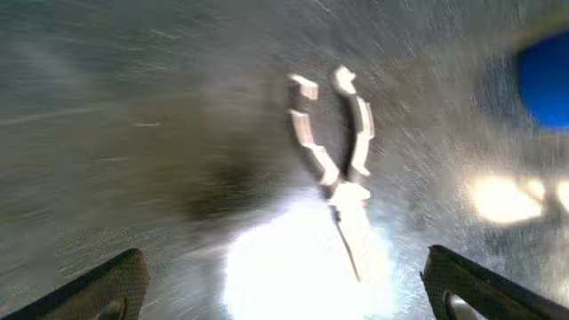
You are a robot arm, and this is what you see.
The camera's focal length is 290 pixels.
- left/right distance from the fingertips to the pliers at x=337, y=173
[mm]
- Right: 38 millimetres
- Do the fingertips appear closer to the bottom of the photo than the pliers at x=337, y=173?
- Yes
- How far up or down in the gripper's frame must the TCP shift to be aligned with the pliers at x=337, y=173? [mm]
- Down: 37 millimetres
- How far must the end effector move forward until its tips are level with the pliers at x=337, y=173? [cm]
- 13.2 centimetres
